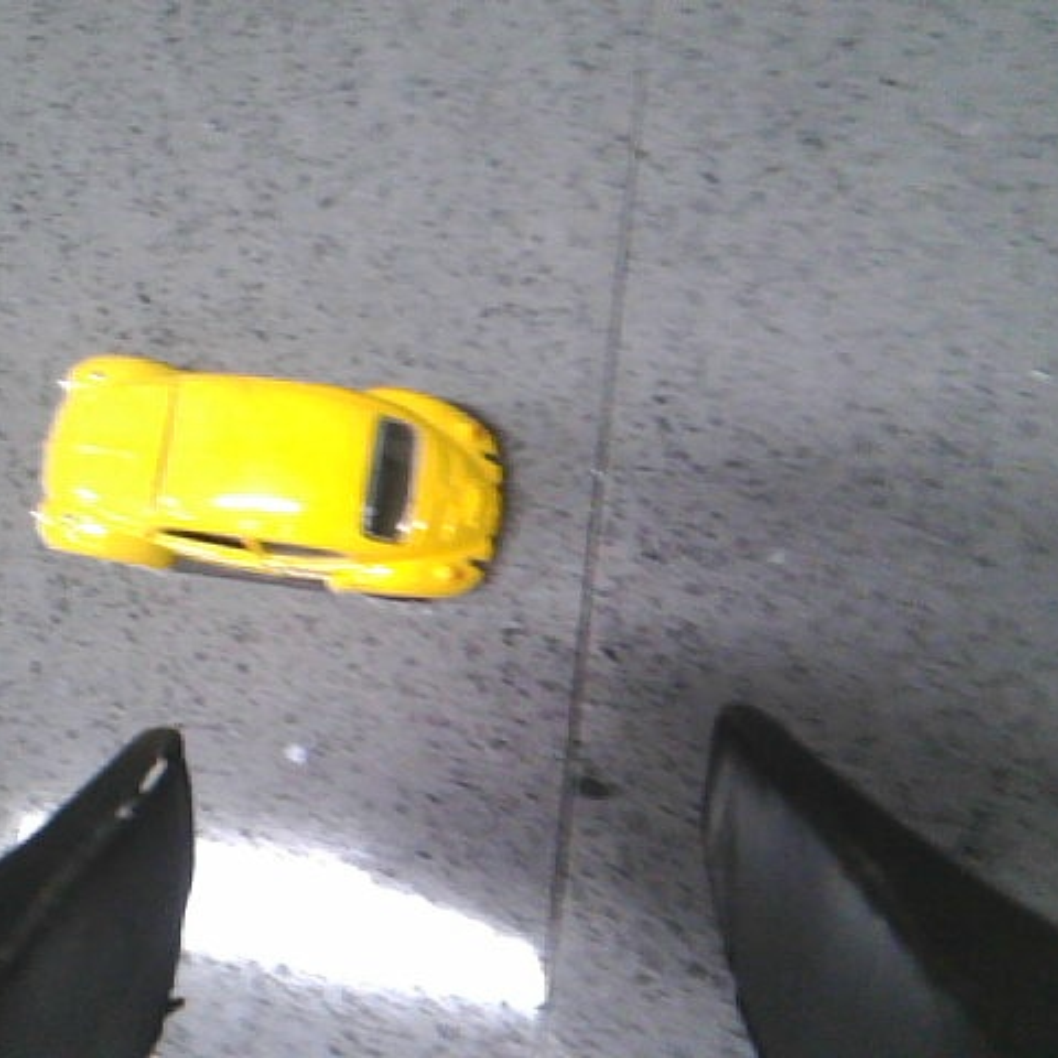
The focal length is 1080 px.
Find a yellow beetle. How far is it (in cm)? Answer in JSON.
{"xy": [349, 490], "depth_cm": 22.5}
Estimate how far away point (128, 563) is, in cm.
24.9
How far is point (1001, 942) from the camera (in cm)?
7.2
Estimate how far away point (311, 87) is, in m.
0.285
